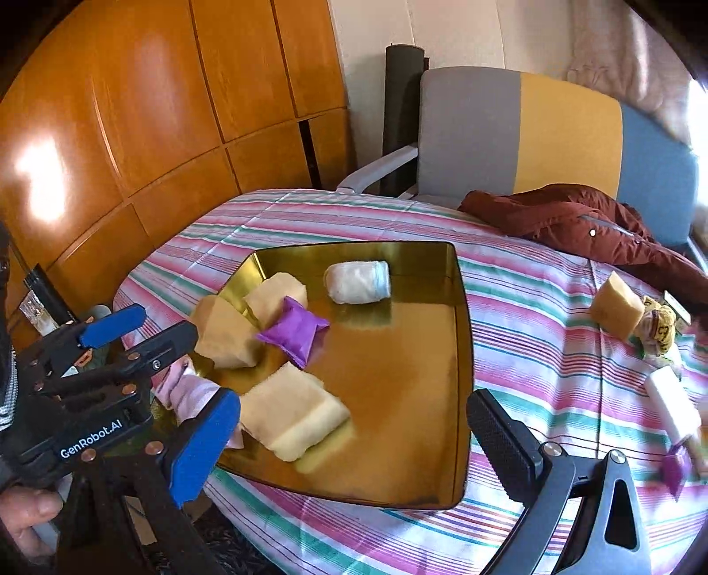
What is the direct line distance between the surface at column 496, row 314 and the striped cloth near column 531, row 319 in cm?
4.5 cm
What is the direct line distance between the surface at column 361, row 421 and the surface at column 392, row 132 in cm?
113.4 cm
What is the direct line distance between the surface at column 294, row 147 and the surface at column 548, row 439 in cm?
125.5 cm
